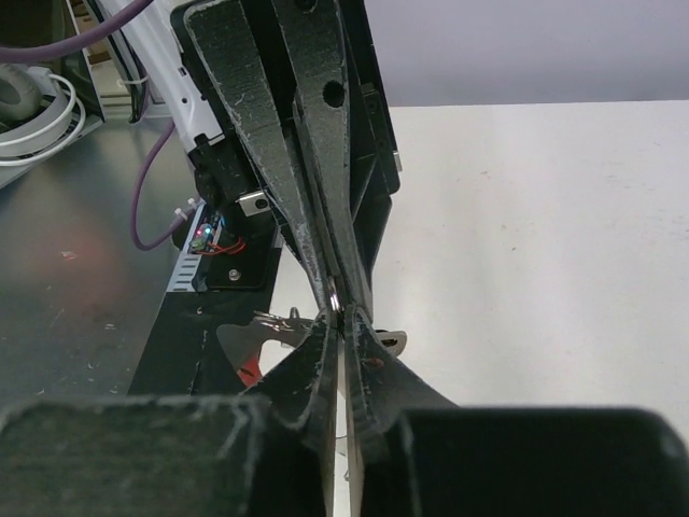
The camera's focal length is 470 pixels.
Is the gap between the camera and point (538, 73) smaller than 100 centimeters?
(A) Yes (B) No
(A)
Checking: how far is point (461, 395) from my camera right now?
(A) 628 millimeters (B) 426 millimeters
(B)
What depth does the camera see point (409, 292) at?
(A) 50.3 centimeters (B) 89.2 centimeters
(A)
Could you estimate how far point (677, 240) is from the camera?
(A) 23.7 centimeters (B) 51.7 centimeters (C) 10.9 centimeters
(B)
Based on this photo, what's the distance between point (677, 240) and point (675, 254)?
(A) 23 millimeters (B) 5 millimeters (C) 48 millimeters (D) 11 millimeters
(A)
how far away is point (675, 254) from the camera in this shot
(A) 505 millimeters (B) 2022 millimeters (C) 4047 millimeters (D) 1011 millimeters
(A)
